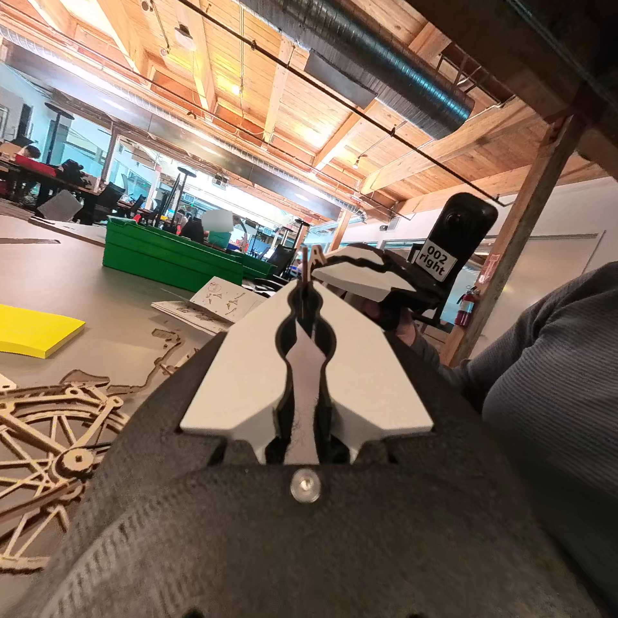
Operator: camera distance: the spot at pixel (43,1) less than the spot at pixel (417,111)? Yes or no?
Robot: No.
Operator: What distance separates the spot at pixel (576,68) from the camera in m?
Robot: 2.03 metres.
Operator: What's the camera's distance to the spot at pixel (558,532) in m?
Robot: 0.21 metres.
